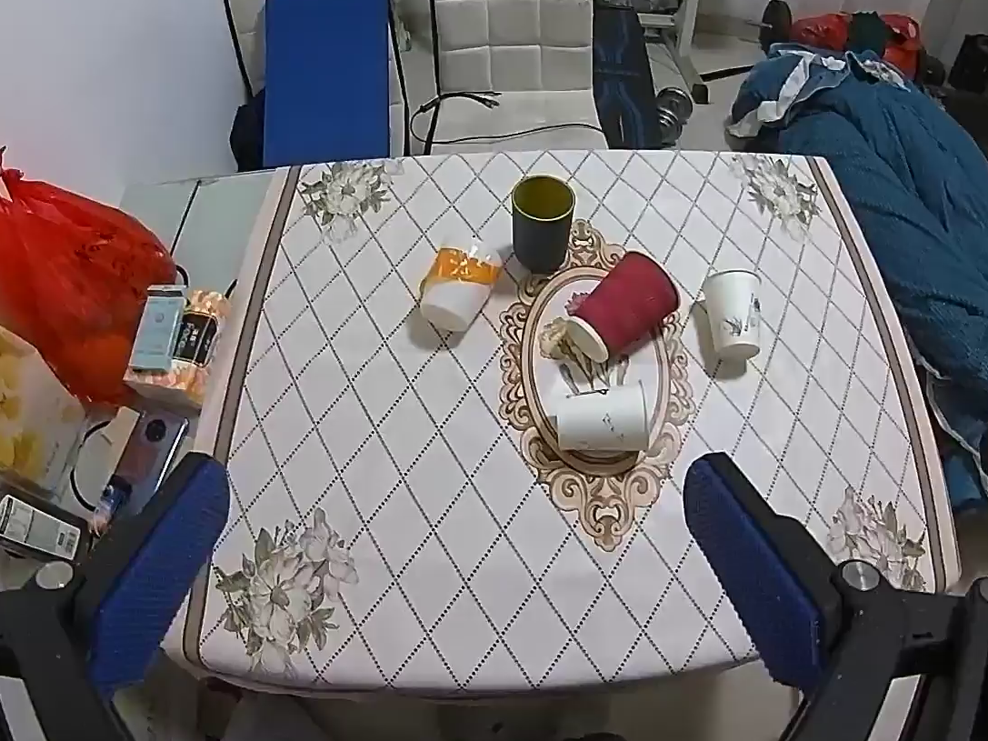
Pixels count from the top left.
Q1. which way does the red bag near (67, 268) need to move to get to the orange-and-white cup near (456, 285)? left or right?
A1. right

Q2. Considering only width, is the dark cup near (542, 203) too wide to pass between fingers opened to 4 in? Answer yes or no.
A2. no

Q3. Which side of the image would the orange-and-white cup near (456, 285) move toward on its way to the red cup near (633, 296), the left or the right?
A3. right

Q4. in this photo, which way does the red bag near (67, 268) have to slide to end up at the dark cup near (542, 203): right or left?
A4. right

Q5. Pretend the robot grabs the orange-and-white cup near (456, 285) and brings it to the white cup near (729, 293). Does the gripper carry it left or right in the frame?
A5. right

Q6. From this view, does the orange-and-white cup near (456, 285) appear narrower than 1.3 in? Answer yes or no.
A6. no

